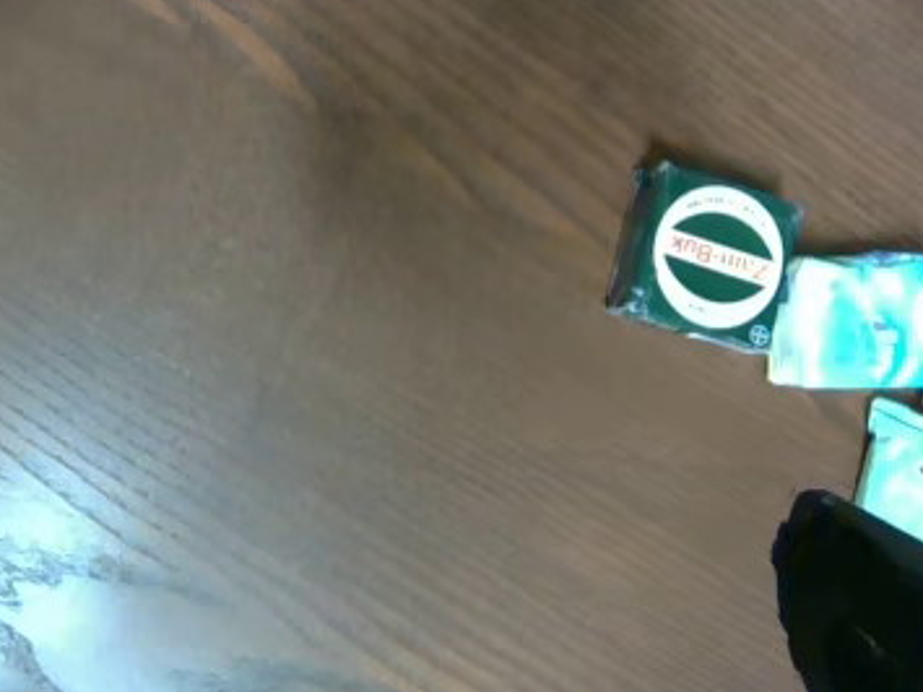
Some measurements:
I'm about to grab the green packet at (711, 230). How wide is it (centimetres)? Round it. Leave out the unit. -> 6
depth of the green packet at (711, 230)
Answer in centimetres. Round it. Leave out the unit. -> 33
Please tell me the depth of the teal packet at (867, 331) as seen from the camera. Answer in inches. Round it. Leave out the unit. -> 13
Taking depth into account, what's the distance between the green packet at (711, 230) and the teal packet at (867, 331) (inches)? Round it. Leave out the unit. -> 3
